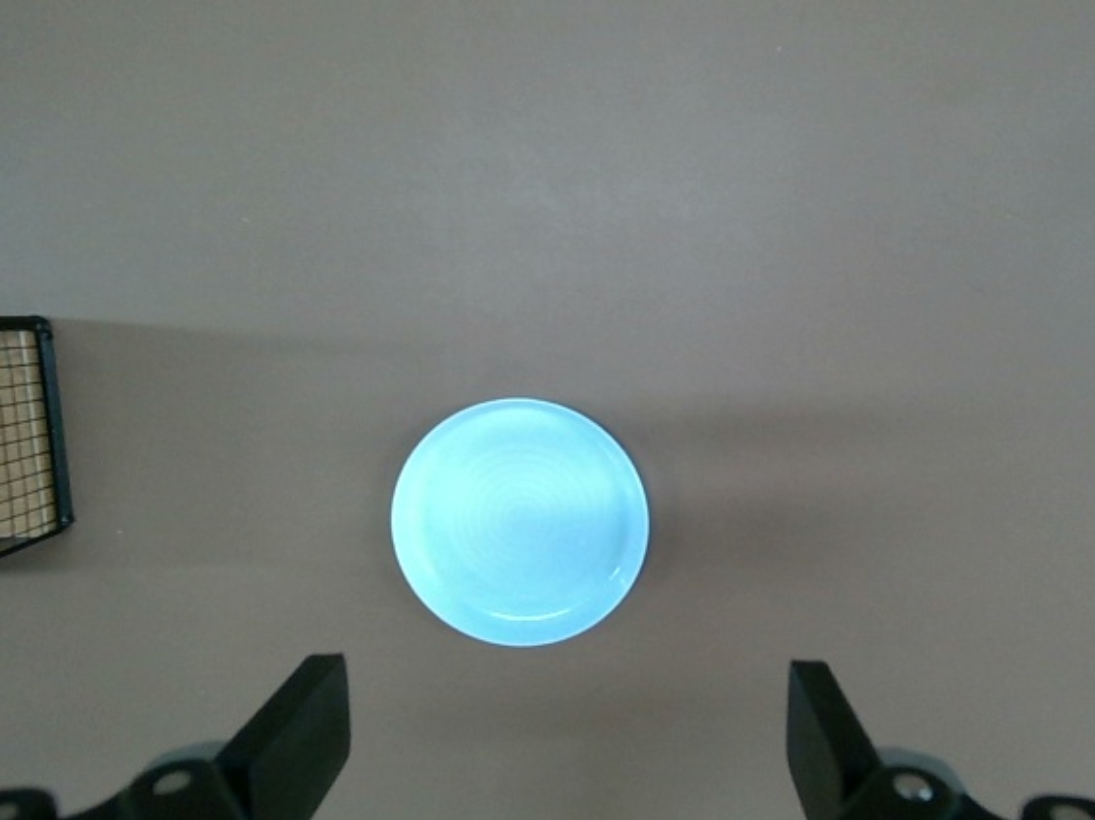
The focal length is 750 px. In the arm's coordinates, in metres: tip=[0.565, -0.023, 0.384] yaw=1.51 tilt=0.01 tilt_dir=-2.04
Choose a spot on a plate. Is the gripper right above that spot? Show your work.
Plate: pixel (518, 501)
Where the gripper would land: (608, 427)
Error right in the image ≈ -0.068 m
Error up in the image ≈ -0.054 m
Image right, in the arm's axes = (cos(yaw), sin(yaw)) = (cos(1.51), sin(1.51)) = (0.061, 0.998)
Image up, in the arm's axes = (-sin(yaw), cos(yaw)) = (-0.998, 0.061)
Move = error right · image right + error up · image up = -0.068 · (0.061, 0.998) + (-0.054) · (-0.998, 0.061) = (0.050, -0.071) m
Target = tip + move = (0.565, -0.023) + (0.050, -0.071) = (0.615, -0.094) m
Distance to move = √(0.050² + (-0.071)²) = 0.087 m
Lined up (within 0.02 m)? 0.087 ≥ 0.02, so no
